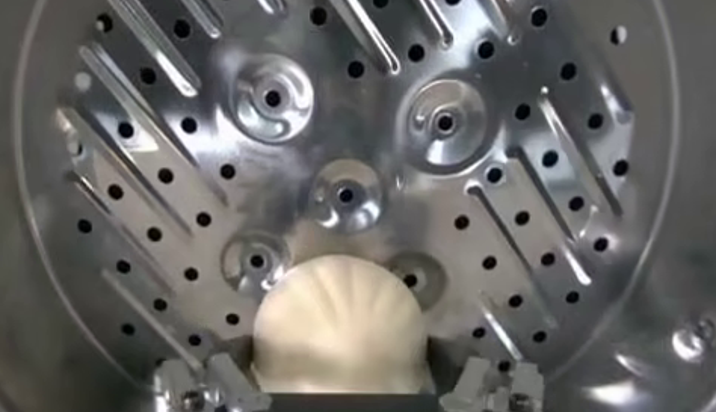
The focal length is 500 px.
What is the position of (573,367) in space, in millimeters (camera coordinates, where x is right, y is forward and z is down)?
(102, 242, 78)

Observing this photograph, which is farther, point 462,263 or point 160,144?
point 462,263

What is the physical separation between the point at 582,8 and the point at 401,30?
7.1 cm

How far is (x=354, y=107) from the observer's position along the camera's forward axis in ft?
0.688

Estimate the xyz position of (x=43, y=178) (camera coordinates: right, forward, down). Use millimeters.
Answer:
(-139, 206, -12)

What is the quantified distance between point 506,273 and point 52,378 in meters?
0.207

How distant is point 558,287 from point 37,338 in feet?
0.773

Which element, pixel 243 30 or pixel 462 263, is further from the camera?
pixel 462 263

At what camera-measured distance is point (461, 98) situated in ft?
0.695

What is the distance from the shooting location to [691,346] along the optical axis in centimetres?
20.0

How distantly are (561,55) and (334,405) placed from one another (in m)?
0.163

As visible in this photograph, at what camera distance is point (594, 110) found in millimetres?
218

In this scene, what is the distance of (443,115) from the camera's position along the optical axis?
0.699 feet

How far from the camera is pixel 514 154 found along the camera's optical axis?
22.0 cm

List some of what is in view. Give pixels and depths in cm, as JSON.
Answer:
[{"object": "baozi", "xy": [339, 328], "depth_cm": 22.3}]

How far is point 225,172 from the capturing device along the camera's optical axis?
21.4 cm

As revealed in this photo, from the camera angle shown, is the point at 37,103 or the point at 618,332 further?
the point at 618,332

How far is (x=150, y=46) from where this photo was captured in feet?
0.643
